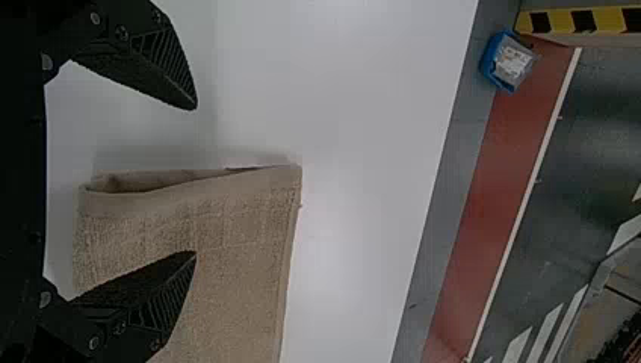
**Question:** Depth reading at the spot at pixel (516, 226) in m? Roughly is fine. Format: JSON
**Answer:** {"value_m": 2.7}

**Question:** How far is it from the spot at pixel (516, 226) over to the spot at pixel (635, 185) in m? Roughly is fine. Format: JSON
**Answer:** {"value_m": 3.5}

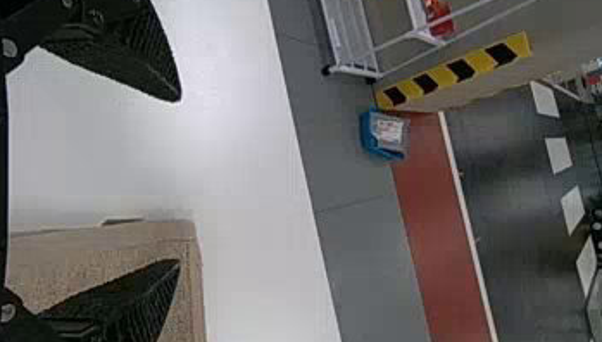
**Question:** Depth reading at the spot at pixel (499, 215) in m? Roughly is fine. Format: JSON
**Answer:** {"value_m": 3.3}

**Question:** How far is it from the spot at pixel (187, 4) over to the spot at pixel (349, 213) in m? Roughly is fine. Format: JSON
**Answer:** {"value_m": 1.5}

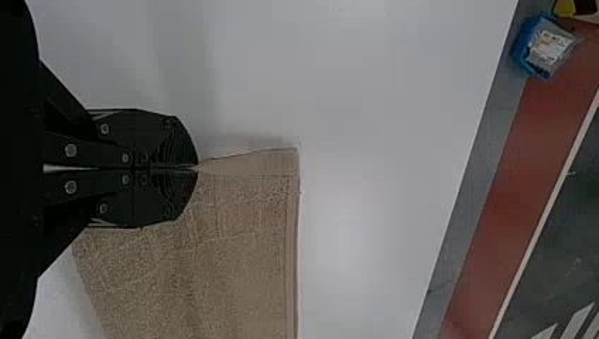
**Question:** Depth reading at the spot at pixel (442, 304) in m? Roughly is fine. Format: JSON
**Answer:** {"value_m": 2.2}

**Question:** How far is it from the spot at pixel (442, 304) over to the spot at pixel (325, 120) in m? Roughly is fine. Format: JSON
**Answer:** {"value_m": 2.4}

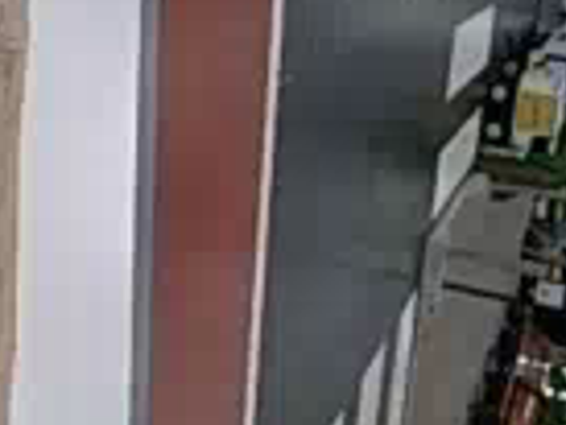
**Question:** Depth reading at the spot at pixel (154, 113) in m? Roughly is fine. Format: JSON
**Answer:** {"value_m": 2.4}

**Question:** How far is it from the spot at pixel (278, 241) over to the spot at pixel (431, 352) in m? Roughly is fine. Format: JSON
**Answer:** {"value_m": 4.6}

